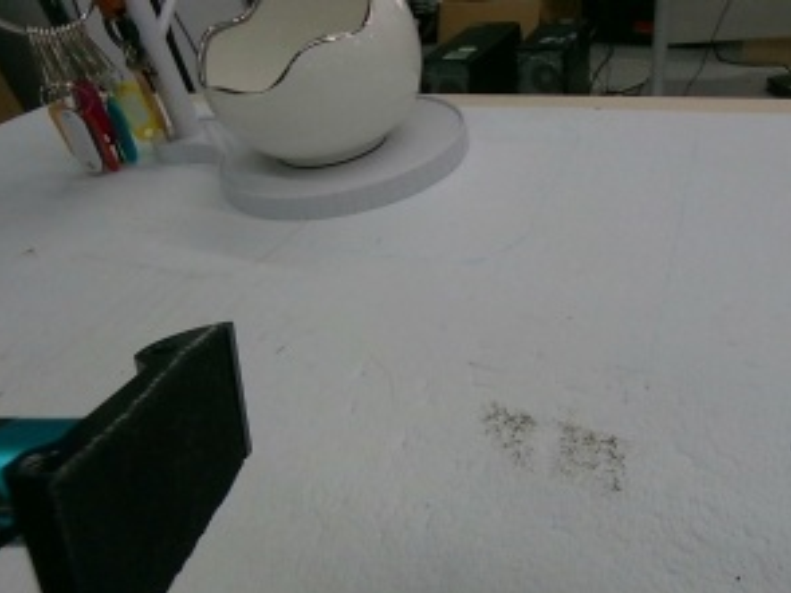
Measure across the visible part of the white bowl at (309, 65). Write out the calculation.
True size ≈ 13.1 cm
Edges: (202, 83), (416, 83)
Size in pixels = 416 - 202 = 214 px
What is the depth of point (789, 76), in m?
2.001
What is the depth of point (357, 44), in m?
0.306
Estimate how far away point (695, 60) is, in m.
2.257
